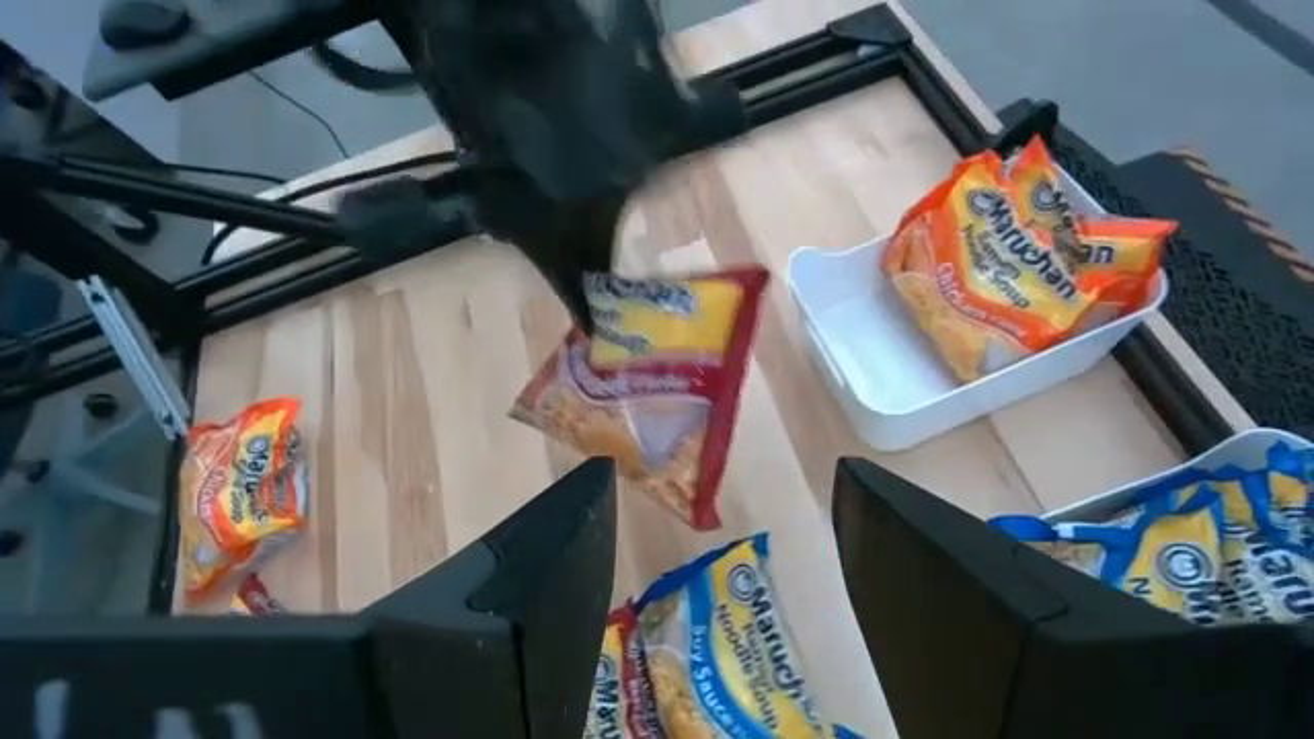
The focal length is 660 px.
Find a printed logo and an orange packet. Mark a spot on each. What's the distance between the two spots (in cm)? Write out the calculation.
Printed logo: at (1183, 563), depth ≈ 30.1 cm
Orange packet: at (996, 298), depth ≈ 40.7 cm
Gap across the image ≈ 13.8 cm
Depth gap = 40.7 - 30.1 = 10.6 cm
Total distance = √(gap across the image² + depth gap²) = √(13.8² + 10.6²) = 17.4 cm
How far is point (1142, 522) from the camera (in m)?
0.325
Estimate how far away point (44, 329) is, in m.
0.666
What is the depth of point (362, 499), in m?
0.526
